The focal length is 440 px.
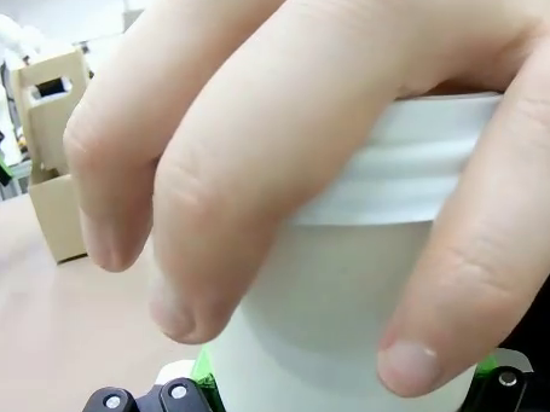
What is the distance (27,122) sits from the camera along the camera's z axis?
463 millimetres

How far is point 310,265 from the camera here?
0.074m

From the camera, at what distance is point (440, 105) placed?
6.7 centimetres

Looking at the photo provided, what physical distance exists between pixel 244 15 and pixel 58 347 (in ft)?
1.100

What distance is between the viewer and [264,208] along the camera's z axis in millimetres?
63

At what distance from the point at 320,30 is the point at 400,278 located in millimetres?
43

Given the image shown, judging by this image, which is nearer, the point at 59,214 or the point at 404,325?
the point at 404,325

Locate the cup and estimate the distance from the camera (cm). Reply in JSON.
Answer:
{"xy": [335, 305], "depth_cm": 7.6}

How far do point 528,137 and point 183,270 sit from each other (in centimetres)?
5.8

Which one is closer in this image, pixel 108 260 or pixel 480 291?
pixel 480 291

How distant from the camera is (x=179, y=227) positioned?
0.065 metres

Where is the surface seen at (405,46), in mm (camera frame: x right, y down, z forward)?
(19, -24, 62)

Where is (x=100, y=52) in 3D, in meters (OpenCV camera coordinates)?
(-2.473, -2.124, 5.607)

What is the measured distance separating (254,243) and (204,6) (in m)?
0.041

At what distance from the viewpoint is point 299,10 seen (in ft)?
0.205

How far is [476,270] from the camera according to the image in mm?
58

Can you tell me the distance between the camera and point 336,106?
6.0 cm
